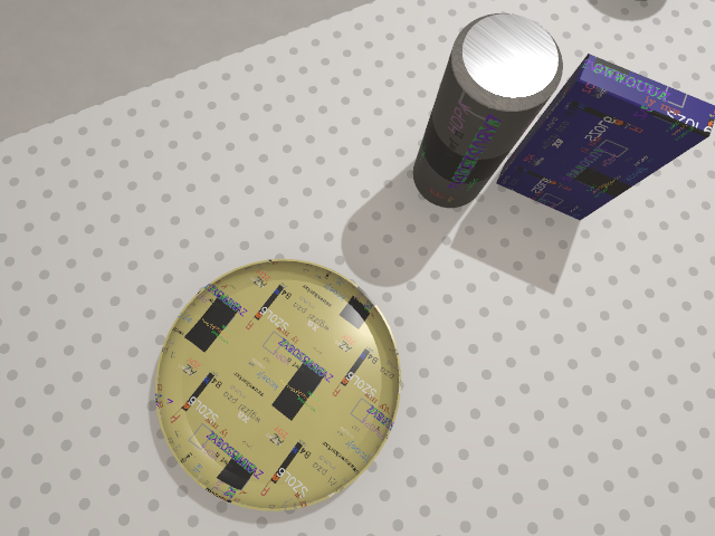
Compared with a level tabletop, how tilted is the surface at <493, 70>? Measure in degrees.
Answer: 0
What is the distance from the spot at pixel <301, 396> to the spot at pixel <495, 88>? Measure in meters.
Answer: 0.214
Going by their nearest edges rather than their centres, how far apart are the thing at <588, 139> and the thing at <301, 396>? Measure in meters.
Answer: 0.132
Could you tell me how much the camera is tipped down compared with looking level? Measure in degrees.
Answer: 77
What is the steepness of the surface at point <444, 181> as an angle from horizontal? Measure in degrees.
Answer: 90
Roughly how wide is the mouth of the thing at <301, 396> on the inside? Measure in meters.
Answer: 0.152
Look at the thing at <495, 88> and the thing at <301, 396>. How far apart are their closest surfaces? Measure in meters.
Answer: 0.084
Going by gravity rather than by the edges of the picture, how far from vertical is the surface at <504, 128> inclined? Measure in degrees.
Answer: 0
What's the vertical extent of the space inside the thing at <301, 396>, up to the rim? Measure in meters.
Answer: 0.014
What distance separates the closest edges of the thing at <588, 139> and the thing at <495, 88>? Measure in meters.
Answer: 0.010
